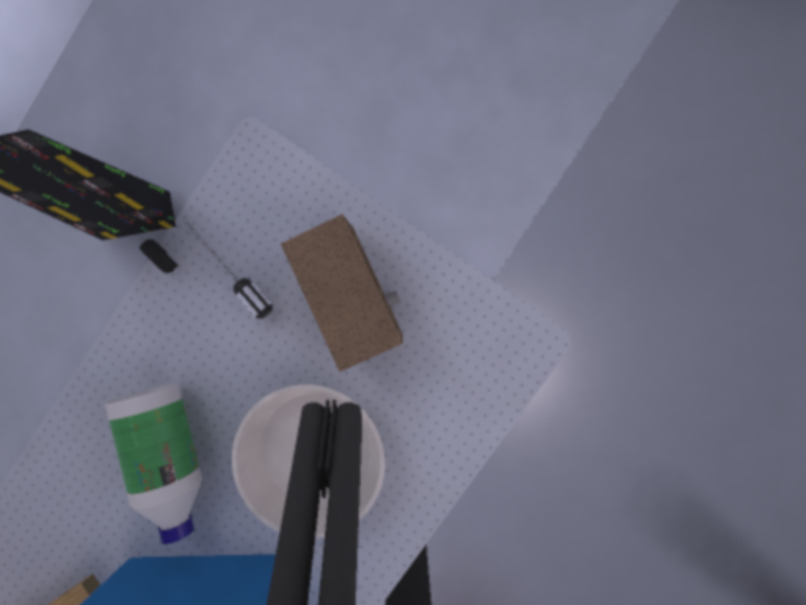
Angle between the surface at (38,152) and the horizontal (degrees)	78 deg
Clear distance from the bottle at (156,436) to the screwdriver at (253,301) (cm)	10 centimetres
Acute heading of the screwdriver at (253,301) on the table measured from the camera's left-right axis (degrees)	48 deg
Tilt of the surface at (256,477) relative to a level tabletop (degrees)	70 deg
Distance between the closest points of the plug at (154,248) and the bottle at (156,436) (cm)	11 centimetres
